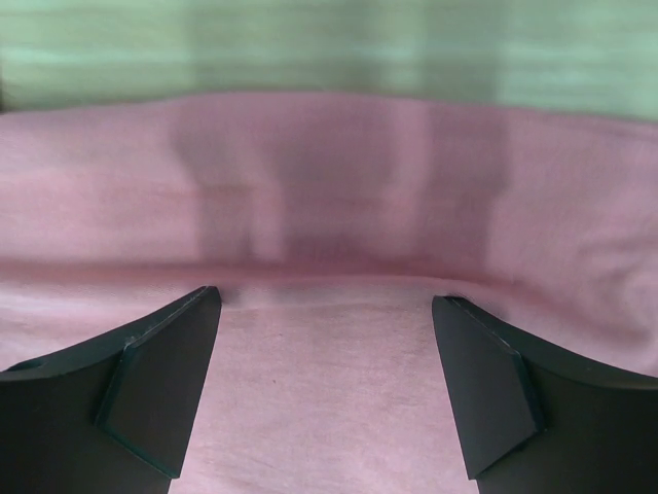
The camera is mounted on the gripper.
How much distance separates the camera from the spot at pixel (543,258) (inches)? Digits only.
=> 5.4
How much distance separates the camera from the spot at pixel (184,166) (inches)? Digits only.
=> 5.5
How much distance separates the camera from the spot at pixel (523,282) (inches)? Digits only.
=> 5.5
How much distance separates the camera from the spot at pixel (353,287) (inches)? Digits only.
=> 5.7
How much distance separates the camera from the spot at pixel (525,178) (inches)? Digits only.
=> 5.1
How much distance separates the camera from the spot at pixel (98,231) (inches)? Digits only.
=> 5.9
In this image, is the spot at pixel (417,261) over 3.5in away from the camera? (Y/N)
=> Y.
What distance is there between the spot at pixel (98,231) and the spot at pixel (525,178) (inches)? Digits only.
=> 6.0
